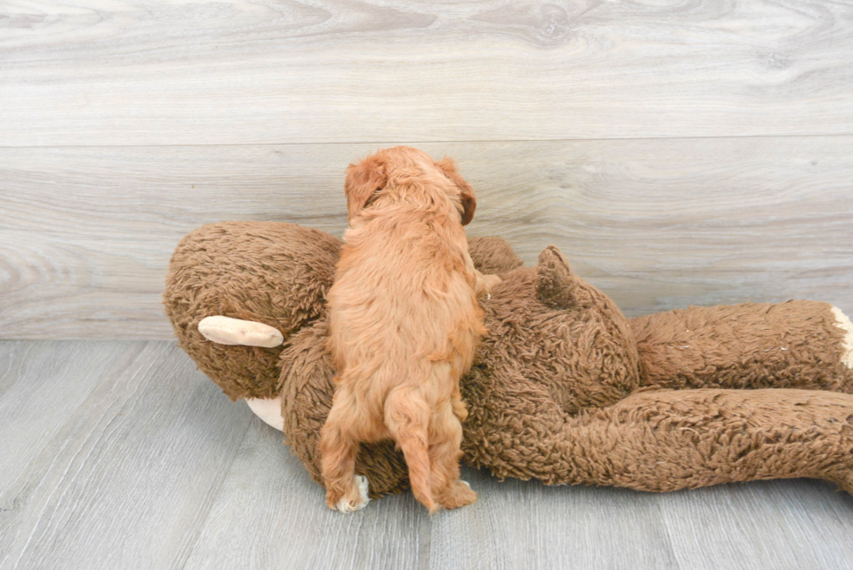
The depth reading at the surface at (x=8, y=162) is 35in.
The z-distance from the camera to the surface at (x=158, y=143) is 34in.
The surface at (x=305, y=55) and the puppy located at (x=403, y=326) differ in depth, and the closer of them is the puppy located at (x=403, y=326).
